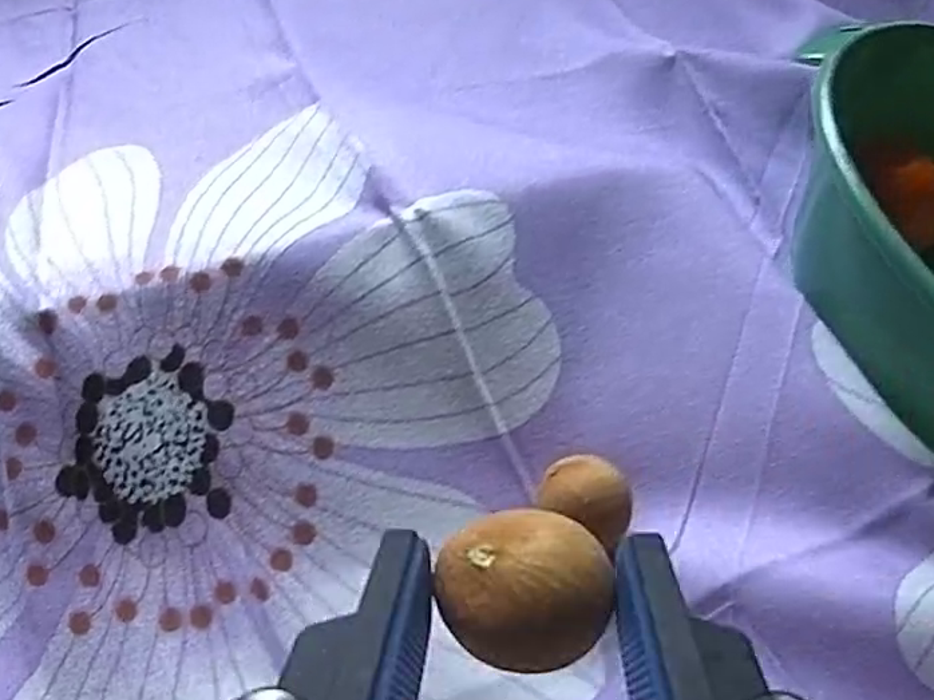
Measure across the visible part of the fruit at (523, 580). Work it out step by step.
Real size ~ 2.5 cm
Endpoints: (523, 509), (523, 672)
Apparent size = 672 - 509 = 163 px
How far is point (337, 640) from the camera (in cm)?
9.2
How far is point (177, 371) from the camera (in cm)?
20.6
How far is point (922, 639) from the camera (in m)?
0.18
